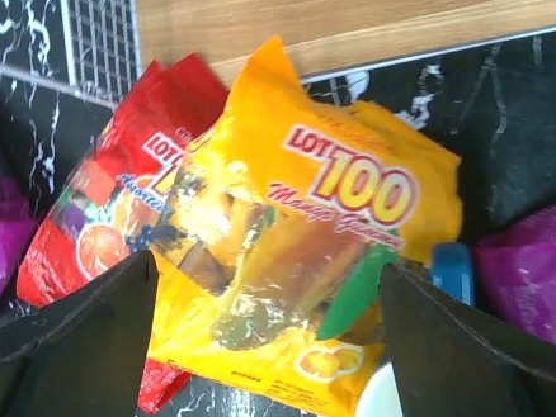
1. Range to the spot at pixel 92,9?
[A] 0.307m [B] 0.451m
A
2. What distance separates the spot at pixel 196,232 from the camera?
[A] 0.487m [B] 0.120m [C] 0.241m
C
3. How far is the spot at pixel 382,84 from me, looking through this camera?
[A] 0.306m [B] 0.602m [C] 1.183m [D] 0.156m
A
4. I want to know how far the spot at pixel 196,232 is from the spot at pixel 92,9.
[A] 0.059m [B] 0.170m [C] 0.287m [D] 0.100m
B
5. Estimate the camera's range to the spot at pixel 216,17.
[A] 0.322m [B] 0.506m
A
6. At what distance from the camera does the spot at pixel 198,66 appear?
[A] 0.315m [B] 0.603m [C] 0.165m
A
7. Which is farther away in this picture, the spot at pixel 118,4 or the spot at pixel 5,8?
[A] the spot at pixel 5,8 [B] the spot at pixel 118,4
A
